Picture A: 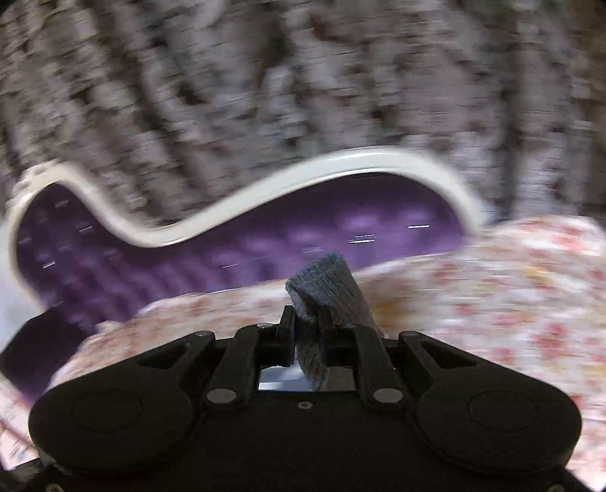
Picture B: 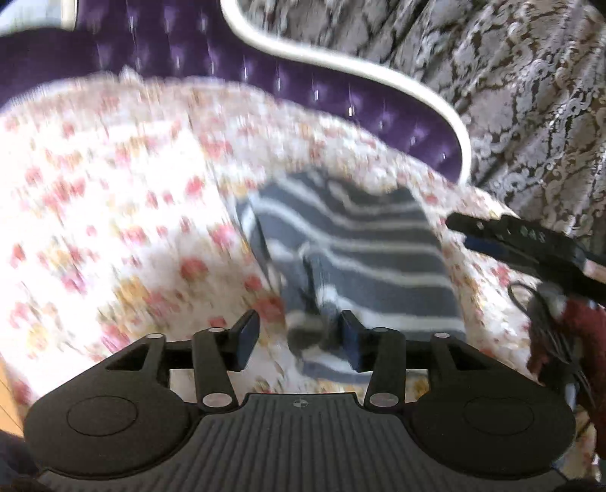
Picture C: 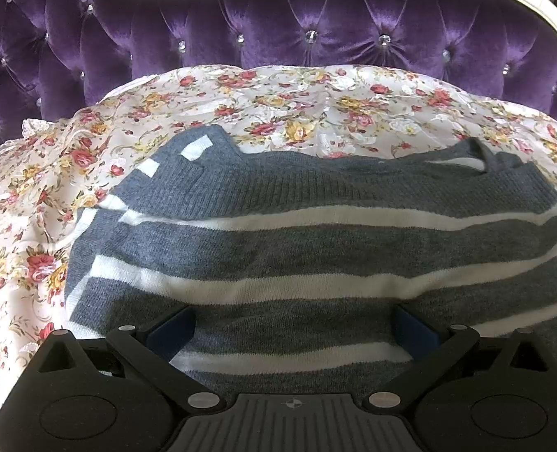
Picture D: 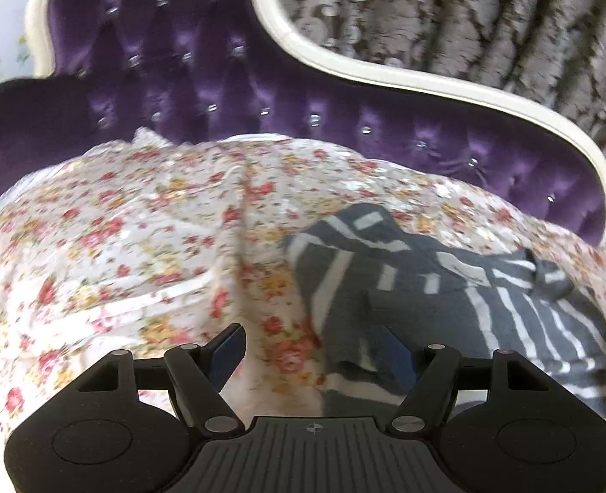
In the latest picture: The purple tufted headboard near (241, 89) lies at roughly 49.3 centimeters from the camera.
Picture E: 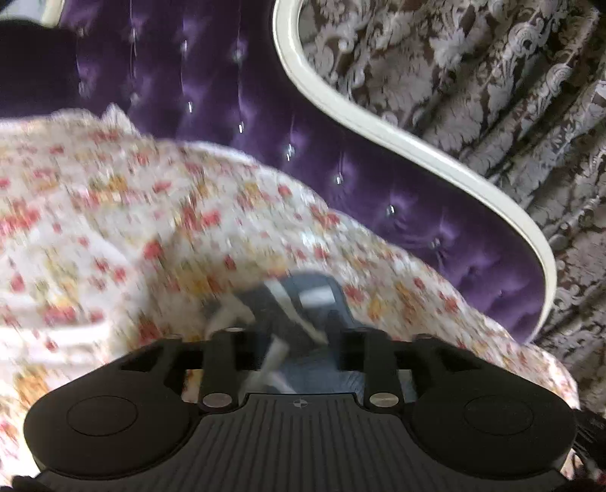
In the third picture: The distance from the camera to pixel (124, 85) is 39.6 centimeters.
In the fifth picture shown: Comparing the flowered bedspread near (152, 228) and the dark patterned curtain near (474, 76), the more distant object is the dark patterned curtain.
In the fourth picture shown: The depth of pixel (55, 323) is 19.6 centimeters.
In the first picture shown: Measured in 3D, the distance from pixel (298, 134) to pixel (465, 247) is 34.7 centimeters.
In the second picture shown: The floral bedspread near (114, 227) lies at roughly 21.8 centimeters from the camera.
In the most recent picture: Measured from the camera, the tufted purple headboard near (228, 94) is 38.4 centimeters away.
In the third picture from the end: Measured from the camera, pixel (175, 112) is 29.7 centimeters away.
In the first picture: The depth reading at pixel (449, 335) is 31.2 centimeters.
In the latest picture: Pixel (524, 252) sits 39.9 centimeters from the camera.
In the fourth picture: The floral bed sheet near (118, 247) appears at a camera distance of 26.6 centimeters.
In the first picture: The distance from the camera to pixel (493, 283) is 34.4 centimeters.
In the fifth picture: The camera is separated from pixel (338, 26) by 33.9 centimeters.
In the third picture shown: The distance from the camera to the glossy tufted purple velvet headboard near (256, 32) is 34.5 centimeters.
